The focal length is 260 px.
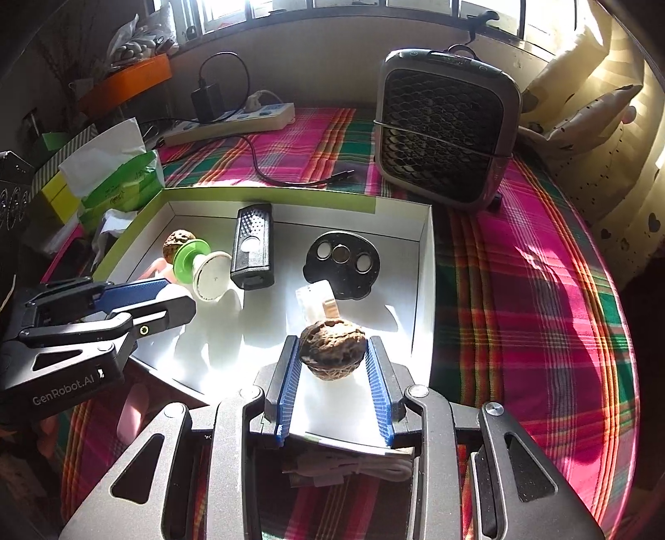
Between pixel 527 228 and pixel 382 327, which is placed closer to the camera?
pixel 382 327

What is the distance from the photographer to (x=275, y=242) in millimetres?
191

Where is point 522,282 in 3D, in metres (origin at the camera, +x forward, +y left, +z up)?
(0.159, -0.147, -0.008)

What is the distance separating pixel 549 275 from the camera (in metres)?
0.161

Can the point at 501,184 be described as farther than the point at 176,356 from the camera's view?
Yes

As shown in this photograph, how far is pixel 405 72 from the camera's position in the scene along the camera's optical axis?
14.2 centimetres

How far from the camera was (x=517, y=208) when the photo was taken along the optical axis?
216 mm

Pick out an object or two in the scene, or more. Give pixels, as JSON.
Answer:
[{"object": "walnut", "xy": [179, 243]}]

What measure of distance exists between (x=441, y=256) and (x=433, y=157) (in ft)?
0.258

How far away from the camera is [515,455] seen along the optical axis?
4.4 cm

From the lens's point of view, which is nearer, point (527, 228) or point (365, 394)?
point (365, 394)

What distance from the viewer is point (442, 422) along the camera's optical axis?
0.195 ft

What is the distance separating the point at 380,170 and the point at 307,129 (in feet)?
0.601

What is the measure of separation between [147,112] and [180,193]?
48.7cm

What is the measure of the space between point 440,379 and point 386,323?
0.152 ft

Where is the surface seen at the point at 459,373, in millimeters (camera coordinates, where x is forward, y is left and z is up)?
(125, -73, -59)

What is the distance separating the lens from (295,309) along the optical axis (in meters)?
0.155

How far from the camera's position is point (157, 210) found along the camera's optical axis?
0.200 meters
